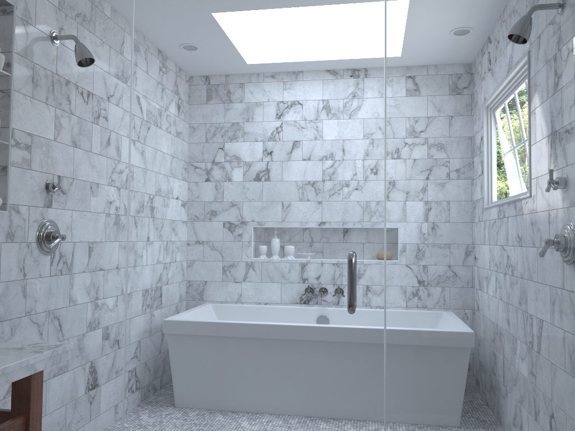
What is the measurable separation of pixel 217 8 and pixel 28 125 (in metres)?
2.51

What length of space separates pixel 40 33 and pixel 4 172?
1652mm

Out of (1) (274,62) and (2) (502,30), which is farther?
(1) (274,62)

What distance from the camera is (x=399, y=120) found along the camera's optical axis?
20.5 ft

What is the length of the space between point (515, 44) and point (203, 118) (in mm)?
3779

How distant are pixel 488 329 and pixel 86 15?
5.49 m

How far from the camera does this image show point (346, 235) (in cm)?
580

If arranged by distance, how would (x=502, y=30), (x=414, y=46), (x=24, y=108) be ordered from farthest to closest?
(x=414, y=46), (x=502, y=30), (x=24, y=108)

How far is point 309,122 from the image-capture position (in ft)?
20.7

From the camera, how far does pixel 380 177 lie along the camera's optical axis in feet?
19.6

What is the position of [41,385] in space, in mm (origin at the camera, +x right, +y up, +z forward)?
(-709, -492, 1437)

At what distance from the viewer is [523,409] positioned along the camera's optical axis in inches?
162

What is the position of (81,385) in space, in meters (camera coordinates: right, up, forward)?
(-1.72, -1.42, 4.16)

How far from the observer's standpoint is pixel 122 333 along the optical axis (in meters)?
4.62

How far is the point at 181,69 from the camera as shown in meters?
6.56

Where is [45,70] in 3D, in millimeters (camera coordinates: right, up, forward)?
(-2510, 1498, 5159)

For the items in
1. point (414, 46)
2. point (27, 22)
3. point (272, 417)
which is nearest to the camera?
point (272, 417)

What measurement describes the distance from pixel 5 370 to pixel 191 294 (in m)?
4.39

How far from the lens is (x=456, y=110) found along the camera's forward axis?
20.5ft

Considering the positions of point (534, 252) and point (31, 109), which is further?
point (31, 109)

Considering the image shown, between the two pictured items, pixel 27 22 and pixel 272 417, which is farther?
pixel 27 22

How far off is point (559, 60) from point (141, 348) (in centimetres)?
493

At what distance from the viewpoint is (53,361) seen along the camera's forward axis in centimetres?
145
